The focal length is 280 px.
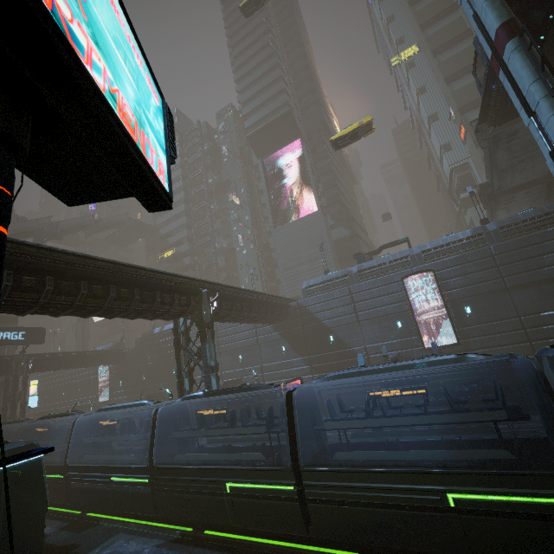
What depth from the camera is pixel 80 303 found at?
1297 centimetres

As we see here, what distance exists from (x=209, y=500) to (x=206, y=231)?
5105cm

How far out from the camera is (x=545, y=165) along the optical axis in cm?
2397

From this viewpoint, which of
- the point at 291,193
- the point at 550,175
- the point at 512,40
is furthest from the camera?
the point at 291,193

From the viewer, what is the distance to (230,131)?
59125mm

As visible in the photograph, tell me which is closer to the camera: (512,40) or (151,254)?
(512,40)

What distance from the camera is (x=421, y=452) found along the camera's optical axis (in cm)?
867

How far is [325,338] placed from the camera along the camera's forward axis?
28703 mm

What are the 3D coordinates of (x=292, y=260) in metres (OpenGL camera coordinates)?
(2.45, 2.59, -44.72)

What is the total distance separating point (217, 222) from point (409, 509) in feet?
177

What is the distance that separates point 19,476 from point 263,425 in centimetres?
949

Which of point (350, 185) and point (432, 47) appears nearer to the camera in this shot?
point (432, 47)

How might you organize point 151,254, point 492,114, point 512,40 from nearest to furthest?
point 512,40 → point 492,114 → point 151,254

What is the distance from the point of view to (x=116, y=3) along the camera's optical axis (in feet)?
7.70

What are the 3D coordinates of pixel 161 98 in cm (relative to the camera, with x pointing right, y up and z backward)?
(-135, 209, -324)

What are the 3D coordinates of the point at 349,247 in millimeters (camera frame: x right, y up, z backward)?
(11343, 4686, -43469)

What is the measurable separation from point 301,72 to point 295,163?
17942 millimetres

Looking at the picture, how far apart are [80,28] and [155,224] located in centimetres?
7064

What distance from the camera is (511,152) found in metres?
23.6

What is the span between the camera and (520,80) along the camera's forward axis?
1279 centimetres

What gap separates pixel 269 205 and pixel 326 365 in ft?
101

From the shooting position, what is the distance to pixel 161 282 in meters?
16.6

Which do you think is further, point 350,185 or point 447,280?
point 350,185
